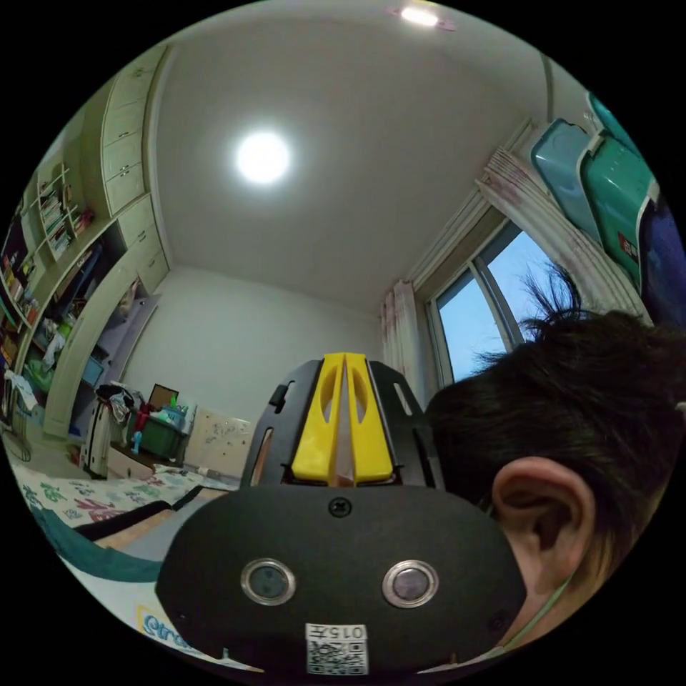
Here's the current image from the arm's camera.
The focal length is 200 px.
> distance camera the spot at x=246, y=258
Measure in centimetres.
221.3 centimetres
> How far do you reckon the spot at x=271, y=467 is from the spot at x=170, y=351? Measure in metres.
2.539 metres
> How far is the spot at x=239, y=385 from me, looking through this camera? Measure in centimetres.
189.7 centimetres
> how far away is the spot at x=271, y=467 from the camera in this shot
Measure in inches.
2.4 inches
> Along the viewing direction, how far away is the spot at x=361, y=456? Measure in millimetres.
66 millimetres
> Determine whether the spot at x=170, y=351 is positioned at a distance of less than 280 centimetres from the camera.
Yes
